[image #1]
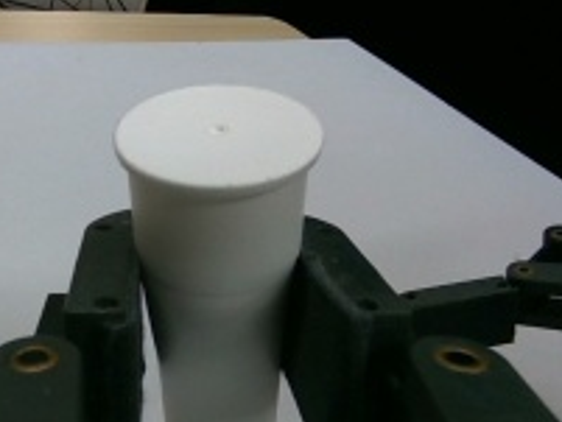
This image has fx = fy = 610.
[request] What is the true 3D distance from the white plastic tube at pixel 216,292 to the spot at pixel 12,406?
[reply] 0.035 metres.
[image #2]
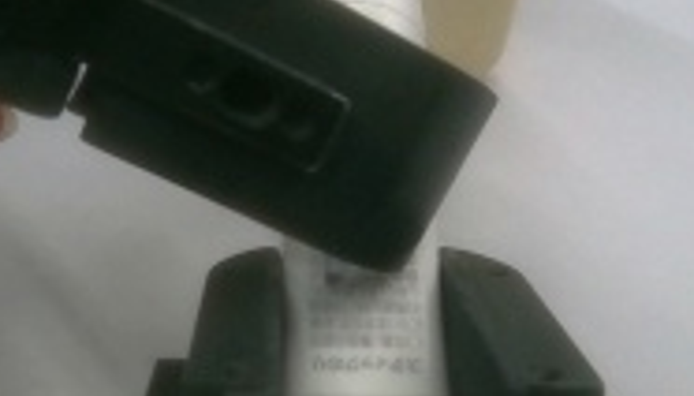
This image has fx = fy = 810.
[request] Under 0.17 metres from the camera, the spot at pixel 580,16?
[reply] No.
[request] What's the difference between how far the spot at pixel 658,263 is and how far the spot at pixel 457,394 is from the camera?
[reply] 0.140 metres.
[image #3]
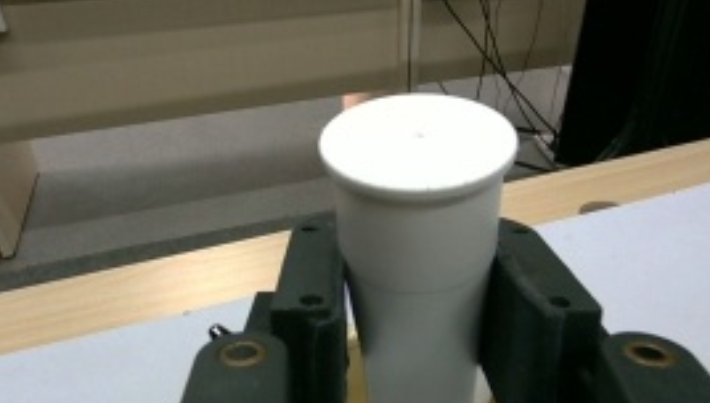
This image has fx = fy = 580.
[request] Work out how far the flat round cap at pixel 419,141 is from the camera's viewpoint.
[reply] 0.084 metres.
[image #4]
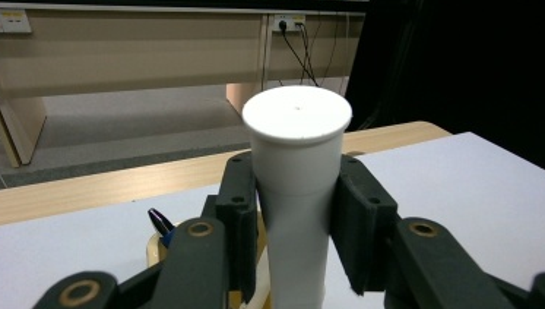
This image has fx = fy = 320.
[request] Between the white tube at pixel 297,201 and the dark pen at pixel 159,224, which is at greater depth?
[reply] The dark pen.
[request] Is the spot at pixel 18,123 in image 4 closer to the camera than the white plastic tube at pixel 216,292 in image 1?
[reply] No.
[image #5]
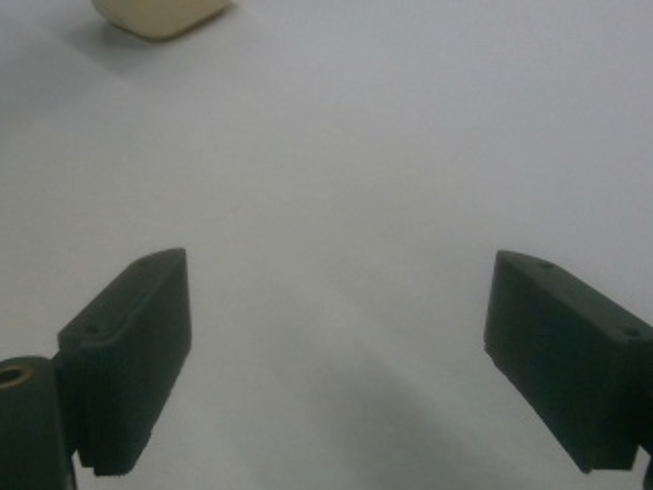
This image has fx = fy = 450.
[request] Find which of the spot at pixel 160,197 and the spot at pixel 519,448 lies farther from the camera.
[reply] The spot at pixel 160,197.
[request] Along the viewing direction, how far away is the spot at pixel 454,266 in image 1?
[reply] 0.373 metres.
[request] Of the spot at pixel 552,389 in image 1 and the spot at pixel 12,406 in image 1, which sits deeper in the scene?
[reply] The spot at pixel 552,389 in image 1.
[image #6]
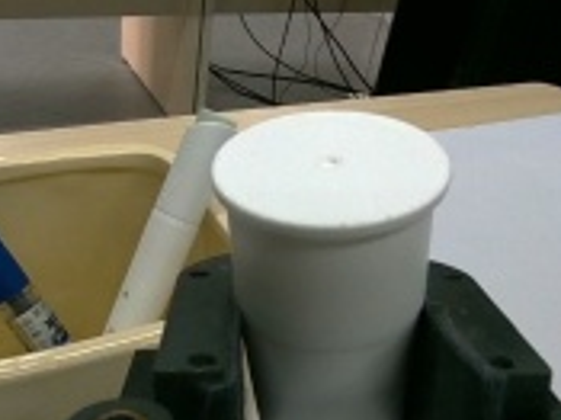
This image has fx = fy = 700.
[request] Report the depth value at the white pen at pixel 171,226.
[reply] 0.177 metres.
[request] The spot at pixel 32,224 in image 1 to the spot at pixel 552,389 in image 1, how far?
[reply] 0.257 metres.
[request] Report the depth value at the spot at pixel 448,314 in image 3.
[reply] 0.089 metres.
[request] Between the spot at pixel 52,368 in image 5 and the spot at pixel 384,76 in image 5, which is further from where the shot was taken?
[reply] The spot at pixel 384,76 in image 5.
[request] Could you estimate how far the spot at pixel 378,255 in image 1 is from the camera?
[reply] 0.350 metres.
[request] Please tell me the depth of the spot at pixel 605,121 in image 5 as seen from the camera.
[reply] 0.215 metres.
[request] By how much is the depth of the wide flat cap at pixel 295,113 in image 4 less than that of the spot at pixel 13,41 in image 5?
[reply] 0.218 metres.
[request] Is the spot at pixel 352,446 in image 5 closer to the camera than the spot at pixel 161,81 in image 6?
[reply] Yes.
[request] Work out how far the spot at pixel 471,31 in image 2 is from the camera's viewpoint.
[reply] 0.253 metres.
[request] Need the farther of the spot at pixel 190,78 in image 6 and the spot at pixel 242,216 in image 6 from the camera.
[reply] The spot at pixel 190,78 in image 6.
